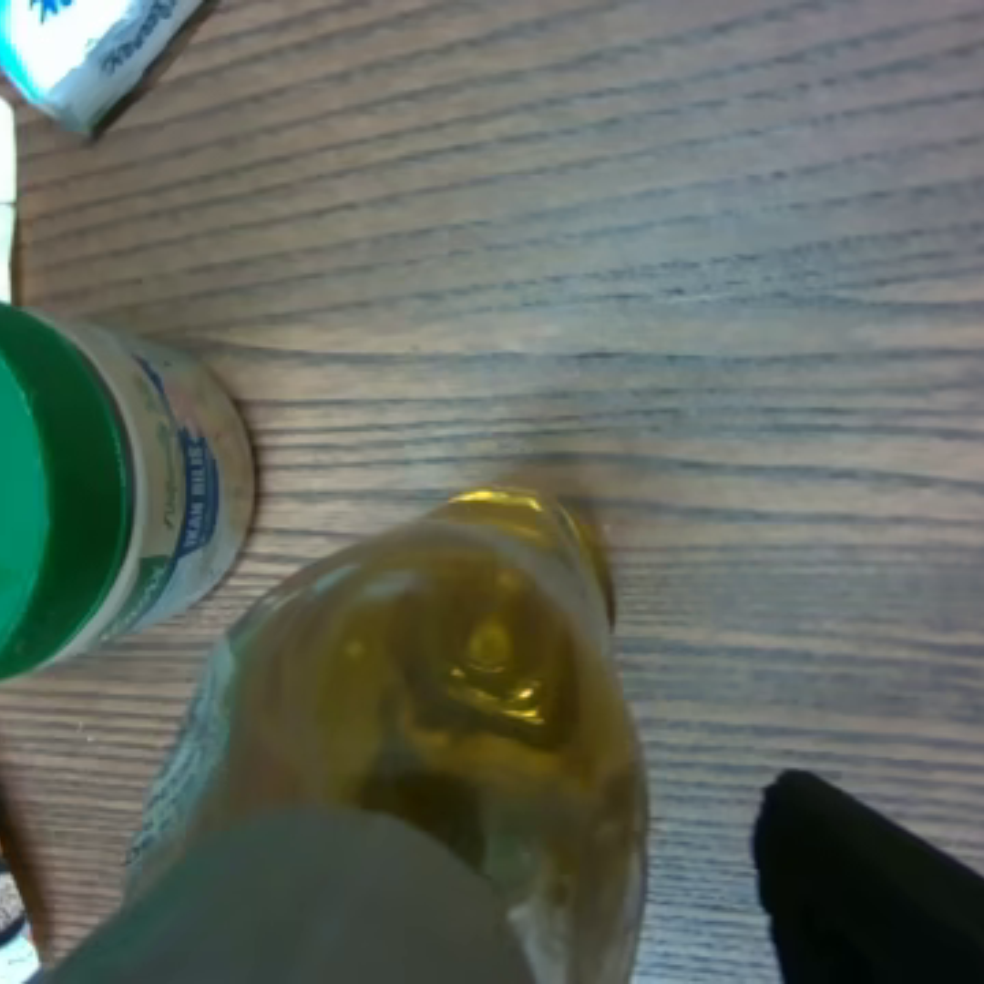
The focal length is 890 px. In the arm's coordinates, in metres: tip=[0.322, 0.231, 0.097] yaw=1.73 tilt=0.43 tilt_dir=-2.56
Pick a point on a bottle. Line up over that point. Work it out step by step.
Bottle: pixel (408, 698)
Going straight down, the gripper lands at: (485, 627)
Error right in the image: about 0.005 m (measured in the arm's xy plane; from this camera angle, the point appears left of the landing spot)
Error up in the image: about 0.019 m (measured in the arm's xy plane; from this camera angle, the point appears below the landing spot)
Image right, in the arm's axes = (cos(yaw), sin(yaw)) = (cos(1.73), sin(1.73)) = (-0.159, 0.987)
Image up, in the arm's axes = (-sin(yaw), cos(yaw)) = (-0.987, -0.159)
Move = error right * image right + error up * image up = 0.005 * (-0.159, 0.987) + 0.019 * (-0.987, -0.159) = (-0.020, 0.002) m
Target = tip + move = (0.322, 0.231) + (-0.020, 0.002) = (0.302, 0.233) m
Length of the move = sqrt((-0.020)^2 + 0.002^2) = 0.02010 m
Lined up to begin with (within 0.02 m)? 0.02010 >= 0.02, so no
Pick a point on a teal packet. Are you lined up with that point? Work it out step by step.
Teal packet: pixel (72, 50)
Going straight down, the gripper lands at: (485, 627)
Error right in the image: about -0.086 m
Error up in the image: about 0.124 m
Image right, in the arm's axes = (cos(yaw), sin(yaw)) = (cos(1.73), sin(1.73)) = (-0.159, 0.987)
Image up, in the arm's axes = (-sin(yaw), cos(yaw)) = (-0.987, -0.159)
Move = error right * image right + error up * image up = -0.086 * (-0.159, 0.987) + 0.124 * (-0.987, -0.159) = (-0.109, -0.105) m
Target = tip + move = (0.322, 0.231) + (-0.109, -0.105) = (0.213, 0.126) m
Length of the move = sqrt((-0.109)^2 + (-0.105)^2) = 0.151 m
Lined up (within 0.02 m)? 0.151 >= 0.02, so no
